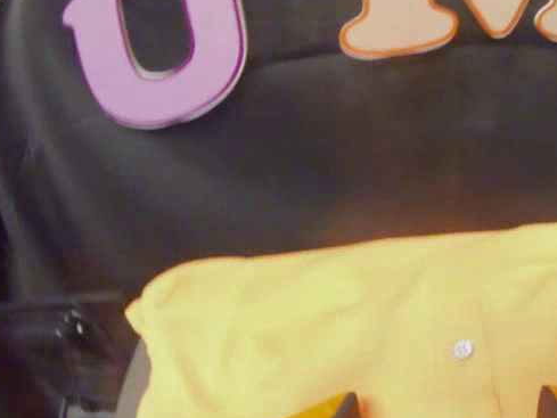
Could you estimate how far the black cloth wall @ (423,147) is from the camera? 0.397 m
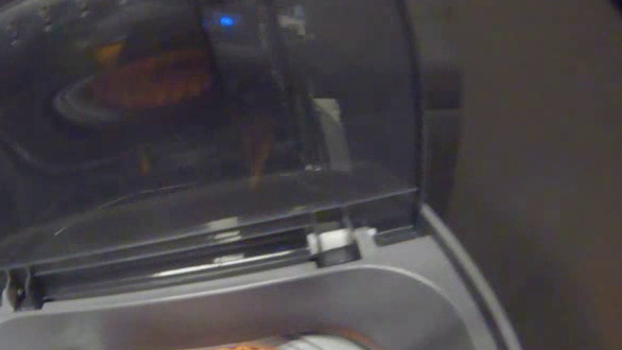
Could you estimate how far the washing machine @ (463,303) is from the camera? 0.152 m
